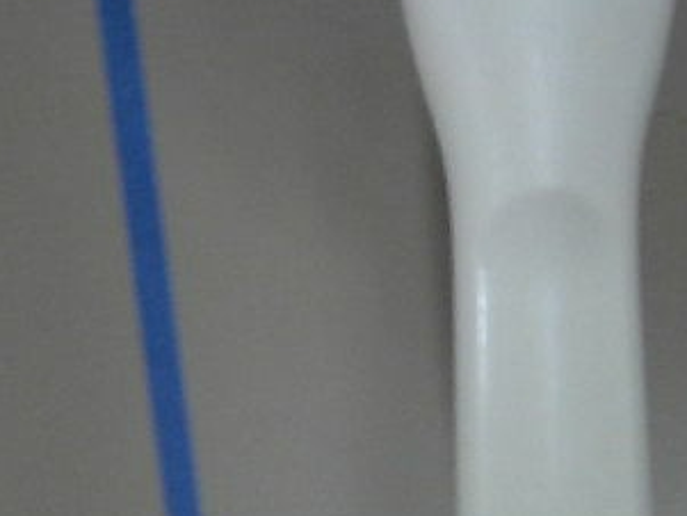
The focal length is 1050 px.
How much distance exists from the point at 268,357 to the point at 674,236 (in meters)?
0.111

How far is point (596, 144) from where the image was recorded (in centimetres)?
11.5

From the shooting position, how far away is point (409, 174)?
27.0 cm

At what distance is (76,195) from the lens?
0.945ft

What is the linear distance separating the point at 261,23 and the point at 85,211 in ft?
0.225

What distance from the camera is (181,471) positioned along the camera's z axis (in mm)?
296

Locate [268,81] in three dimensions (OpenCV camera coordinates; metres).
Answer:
(-0.019, -0.045, 0.274)

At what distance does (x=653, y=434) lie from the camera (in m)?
0.267

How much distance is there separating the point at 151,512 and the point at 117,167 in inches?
3.75

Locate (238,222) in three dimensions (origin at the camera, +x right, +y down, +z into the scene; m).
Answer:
(-0.027, -0.009, 0.282)

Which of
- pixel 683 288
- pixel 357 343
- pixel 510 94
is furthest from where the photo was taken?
pixel 357 343

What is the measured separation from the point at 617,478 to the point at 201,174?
18.7cm

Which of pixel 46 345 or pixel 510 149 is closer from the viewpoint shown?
pixel 510 149

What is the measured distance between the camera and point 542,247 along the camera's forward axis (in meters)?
0.115

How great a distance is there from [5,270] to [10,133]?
0.121 ft

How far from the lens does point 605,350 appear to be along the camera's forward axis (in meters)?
0.114

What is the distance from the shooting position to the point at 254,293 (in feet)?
0.932

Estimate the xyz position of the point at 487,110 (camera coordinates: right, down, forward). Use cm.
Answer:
(1.6, -1.6, 11.6)

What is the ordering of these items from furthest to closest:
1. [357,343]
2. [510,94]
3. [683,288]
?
1. [357,343]
2. [683,288]
3. [510,94]

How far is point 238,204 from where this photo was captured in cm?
28.1

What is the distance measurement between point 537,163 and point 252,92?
170 millimetres

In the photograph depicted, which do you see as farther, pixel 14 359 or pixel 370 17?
pixel 14 359

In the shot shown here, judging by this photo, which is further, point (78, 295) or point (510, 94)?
point (78, 295)
